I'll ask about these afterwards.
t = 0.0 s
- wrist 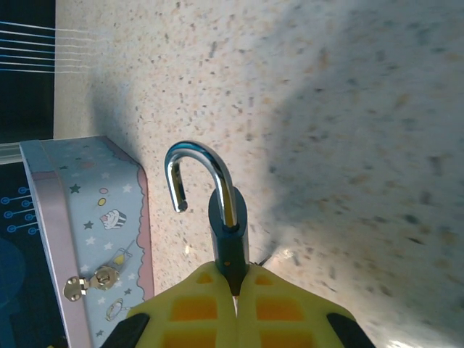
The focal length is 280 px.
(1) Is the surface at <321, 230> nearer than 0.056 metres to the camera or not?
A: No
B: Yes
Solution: A
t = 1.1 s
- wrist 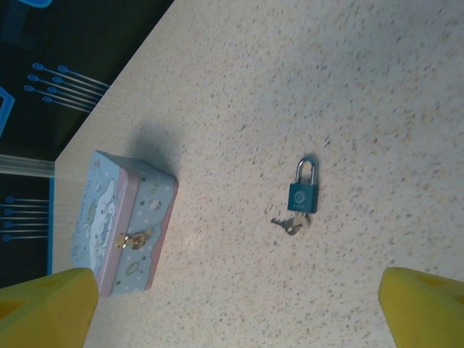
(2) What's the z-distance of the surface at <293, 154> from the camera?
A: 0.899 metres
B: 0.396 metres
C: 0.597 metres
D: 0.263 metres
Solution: D
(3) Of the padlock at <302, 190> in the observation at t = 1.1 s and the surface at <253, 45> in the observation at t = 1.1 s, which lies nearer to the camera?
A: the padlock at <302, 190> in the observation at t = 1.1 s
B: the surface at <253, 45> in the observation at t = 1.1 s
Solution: A
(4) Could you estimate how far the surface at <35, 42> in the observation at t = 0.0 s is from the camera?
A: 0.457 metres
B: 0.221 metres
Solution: A
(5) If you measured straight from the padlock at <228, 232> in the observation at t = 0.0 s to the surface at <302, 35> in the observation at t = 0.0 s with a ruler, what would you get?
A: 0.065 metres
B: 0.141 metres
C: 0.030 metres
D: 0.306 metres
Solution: A
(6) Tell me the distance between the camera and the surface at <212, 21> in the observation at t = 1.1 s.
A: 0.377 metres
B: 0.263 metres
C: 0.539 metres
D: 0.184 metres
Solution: A
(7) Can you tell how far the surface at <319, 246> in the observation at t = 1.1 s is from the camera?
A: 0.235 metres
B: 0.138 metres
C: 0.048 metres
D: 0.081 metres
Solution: A
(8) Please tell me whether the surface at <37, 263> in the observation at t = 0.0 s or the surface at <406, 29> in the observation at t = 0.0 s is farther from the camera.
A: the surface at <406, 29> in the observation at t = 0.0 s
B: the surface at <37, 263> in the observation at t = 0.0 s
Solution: B
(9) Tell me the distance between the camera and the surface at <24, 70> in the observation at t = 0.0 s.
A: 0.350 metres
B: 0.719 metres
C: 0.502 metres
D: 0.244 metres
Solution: C
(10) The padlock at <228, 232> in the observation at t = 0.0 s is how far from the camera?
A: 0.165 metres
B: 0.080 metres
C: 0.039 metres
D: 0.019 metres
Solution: B
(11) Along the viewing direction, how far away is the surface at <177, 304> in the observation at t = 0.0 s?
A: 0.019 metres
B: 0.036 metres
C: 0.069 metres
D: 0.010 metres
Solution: C
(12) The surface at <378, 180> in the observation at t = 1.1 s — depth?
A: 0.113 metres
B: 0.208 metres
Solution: B
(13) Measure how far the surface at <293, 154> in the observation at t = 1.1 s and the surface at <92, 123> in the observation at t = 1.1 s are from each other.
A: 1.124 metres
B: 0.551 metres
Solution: B
